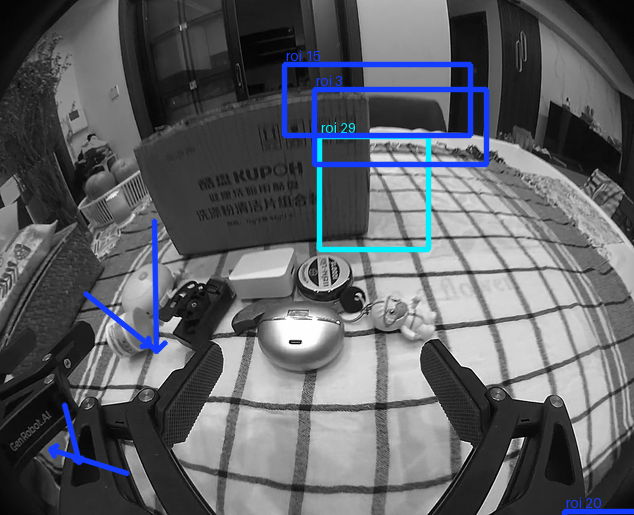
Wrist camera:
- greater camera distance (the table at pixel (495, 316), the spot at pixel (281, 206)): spot at pixel (281, 206)
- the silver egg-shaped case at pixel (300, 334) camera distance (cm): 15.8
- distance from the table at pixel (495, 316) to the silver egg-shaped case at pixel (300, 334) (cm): 17.2
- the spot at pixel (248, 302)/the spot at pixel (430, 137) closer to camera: spot at pixel (248, 302)
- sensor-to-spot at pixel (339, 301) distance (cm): 19.7
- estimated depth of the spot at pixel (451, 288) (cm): 20.6
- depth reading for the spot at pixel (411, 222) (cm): 28.2
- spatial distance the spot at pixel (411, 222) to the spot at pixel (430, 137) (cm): 48.9
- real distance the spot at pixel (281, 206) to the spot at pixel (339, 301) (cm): 10.8
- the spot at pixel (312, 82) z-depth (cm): 130.3
